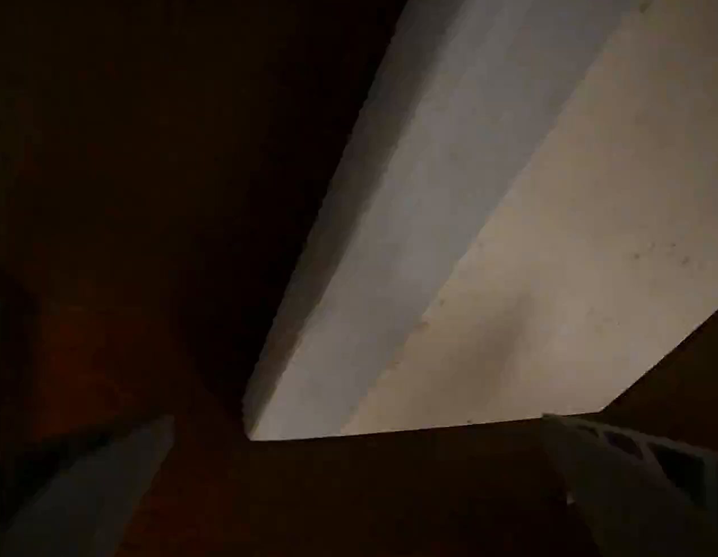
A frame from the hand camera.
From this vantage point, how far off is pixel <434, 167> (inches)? 5.0
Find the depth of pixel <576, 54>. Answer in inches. 4.5
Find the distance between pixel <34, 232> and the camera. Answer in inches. 6.7
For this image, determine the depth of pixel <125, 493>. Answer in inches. 3.8
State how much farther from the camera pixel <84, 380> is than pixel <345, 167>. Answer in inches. 2.2
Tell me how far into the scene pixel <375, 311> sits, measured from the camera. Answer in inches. 6.4
